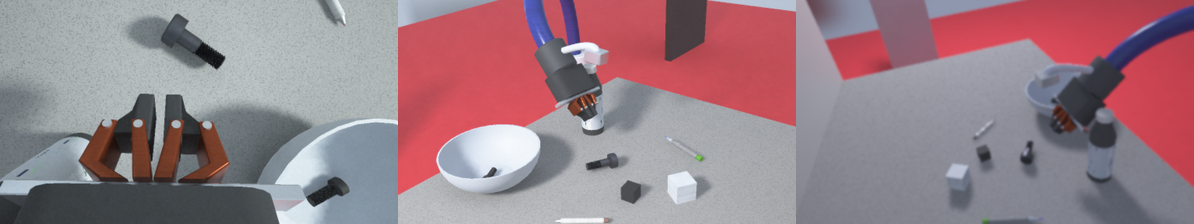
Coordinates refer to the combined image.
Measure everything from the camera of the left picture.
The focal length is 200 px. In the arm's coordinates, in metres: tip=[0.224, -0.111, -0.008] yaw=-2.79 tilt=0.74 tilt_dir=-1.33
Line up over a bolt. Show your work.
Bolt: at (190, 41)
Spot straight below the gripper: (157, 95)
Error right in the picture ≈ 0.029 m
Error up in the picture ≈ 0.052 m
Picture right, in the arm's axes = (cos(yaw), sin(yaw)) = (cos(-2.79), sin(-2.79)) = (-0.939, -0.344)
Picture up, in the arm's axes = (-sin(yaw), cos(yaw)) = (0.344, -0.939)
Move = error right · picture right + error up · picture up = 0.029 · (-0.939, -0.344) + 0.052 · (0.344, -0.939) = (-0.009, -0.059) m
Goal = tip + move = (0.224, -0.111) + (-0.009, -0.059) = (0.215, -0.170) m
Length of the move = √((-0.009)² + (-0.059)²) = 0.060 m
Lined up before moving (within 0.02 m)? 0.060 ≥ 0.02, so no
